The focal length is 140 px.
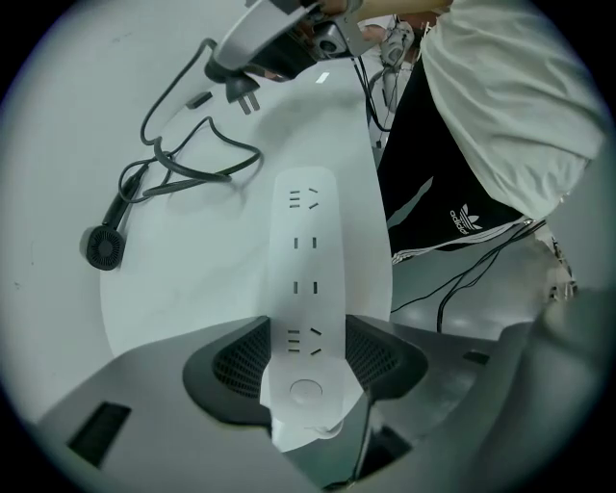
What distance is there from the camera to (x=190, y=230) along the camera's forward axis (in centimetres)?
14.7

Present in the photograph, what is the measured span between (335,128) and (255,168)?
122 millimetres

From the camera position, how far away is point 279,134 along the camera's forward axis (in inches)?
6.61

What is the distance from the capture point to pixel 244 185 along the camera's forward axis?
0.15 metres

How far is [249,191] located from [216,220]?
50mm

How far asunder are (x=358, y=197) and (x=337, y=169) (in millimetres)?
42

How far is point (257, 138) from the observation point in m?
0.17

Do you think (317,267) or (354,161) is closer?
(317,267)

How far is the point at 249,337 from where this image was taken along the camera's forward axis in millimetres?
63

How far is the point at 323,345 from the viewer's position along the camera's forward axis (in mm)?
81

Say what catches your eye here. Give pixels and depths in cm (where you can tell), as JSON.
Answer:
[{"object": "plug", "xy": [243, 96]}, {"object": "power strip", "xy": [310, 279], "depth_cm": 9.4}]

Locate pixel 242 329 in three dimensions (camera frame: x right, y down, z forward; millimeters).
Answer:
(-34, 43, 65)

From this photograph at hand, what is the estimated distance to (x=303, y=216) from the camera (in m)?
0.10

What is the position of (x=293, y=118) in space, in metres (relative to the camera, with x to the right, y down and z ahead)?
(-0.023, -0.191, 0.175)

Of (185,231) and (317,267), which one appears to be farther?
(185,231)

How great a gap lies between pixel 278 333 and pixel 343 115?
11.06 inches

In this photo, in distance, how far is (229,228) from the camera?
0.14 meters

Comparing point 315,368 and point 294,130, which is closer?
point 315,368
